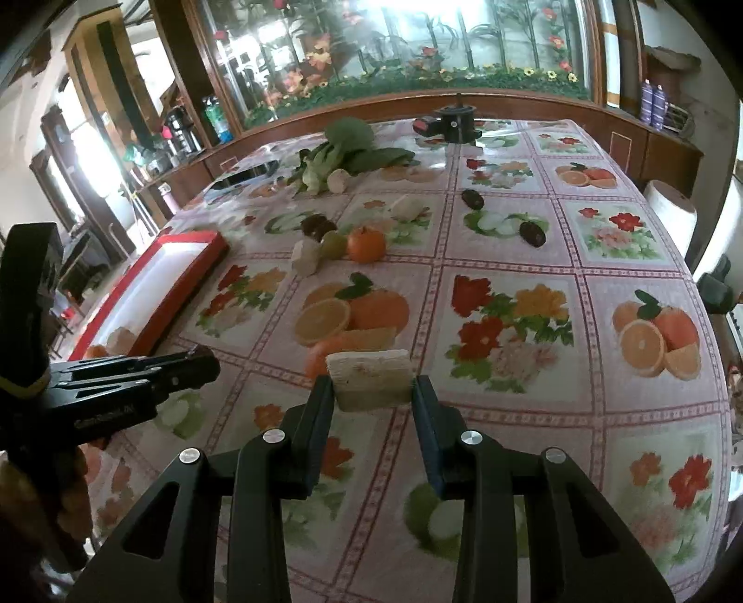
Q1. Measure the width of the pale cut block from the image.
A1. approx. 34mm

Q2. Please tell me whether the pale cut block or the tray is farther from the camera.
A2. the tray

